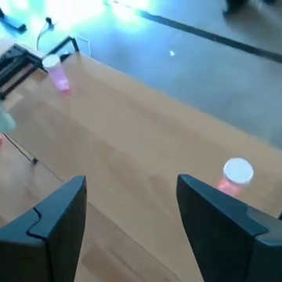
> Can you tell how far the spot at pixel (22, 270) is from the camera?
approximately 0.042 meters
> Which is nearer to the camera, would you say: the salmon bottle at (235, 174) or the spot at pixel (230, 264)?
the spot at pixel (230, 264)
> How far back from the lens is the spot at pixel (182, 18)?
approximately 2.037 meters
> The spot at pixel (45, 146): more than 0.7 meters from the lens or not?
no
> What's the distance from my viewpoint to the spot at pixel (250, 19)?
approximately 1.954 meters
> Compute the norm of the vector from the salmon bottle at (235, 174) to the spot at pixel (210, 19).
approximately 2.025 meters
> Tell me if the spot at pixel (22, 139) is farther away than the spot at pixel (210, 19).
no
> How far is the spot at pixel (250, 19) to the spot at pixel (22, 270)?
approximately 2.267 meters
